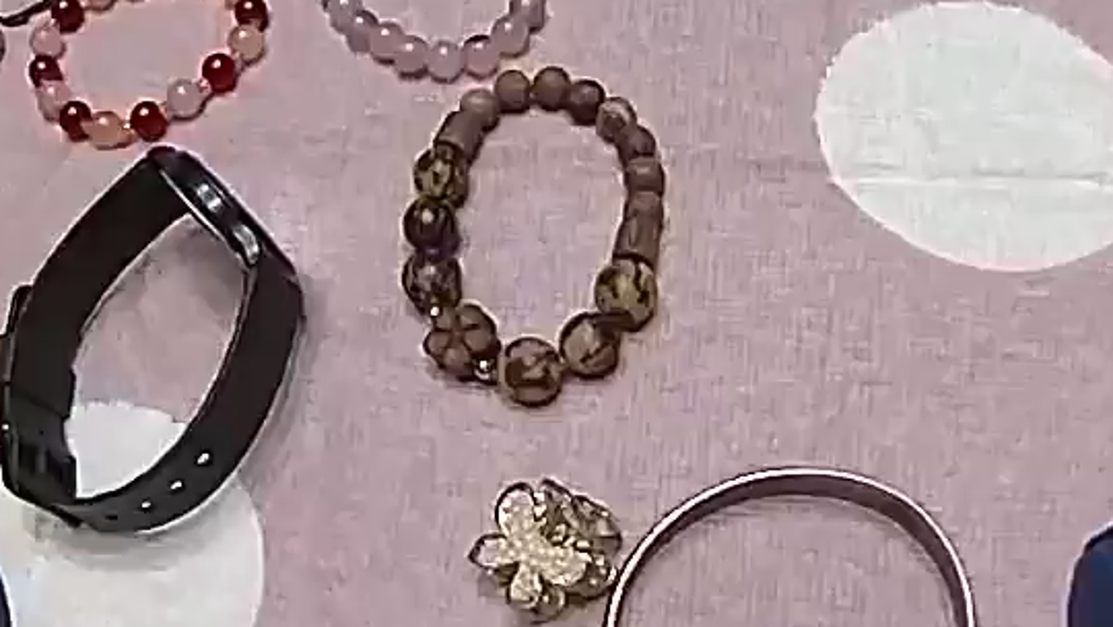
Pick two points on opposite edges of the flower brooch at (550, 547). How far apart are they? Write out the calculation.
Actual span ≈ 2.1 cm
Edge pixels: (518, 608), (580, 494)
Span in pixels = √((580 - 518)² + (608 - 494)²) = 130 px
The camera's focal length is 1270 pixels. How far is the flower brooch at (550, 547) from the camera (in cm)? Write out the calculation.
Distance = focal length × actual span / span in pixels = 1270 × 2.1 / 130 = 20.5 cm
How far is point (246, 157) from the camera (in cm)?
26.9
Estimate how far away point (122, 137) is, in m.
0.274
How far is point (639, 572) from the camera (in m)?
0.208
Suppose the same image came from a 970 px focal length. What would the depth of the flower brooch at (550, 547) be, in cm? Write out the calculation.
Distance = focal length × actual span / span in pixels = 970 × 2.1 / 130 = 15.7 cm
